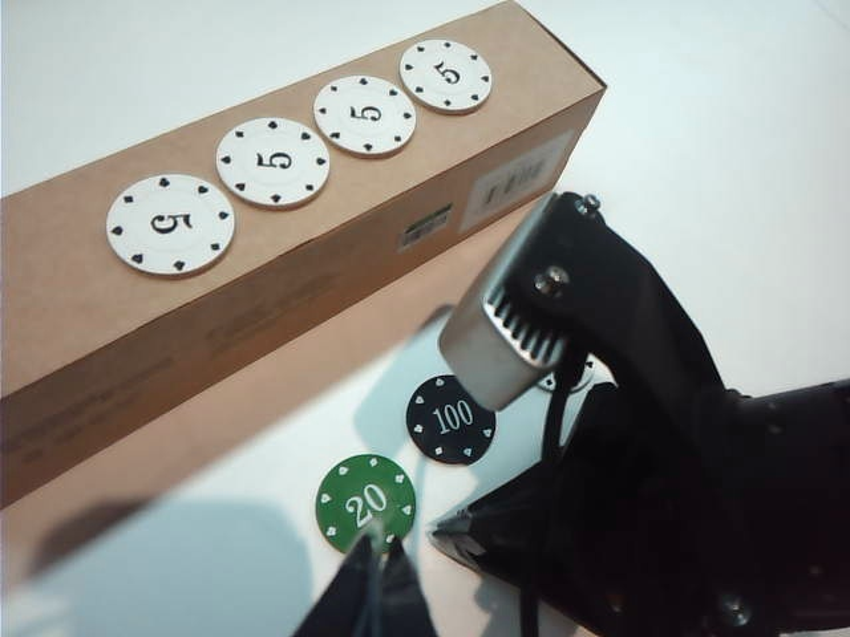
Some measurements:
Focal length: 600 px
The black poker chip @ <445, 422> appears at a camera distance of 0.253 m.
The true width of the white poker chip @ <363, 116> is 0.038 m.
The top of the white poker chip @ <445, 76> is 0.069 m above the table.
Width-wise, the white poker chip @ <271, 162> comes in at 0.038 m.
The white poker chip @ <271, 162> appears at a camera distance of 0.212 m.
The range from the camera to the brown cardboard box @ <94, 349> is 0.176 m.
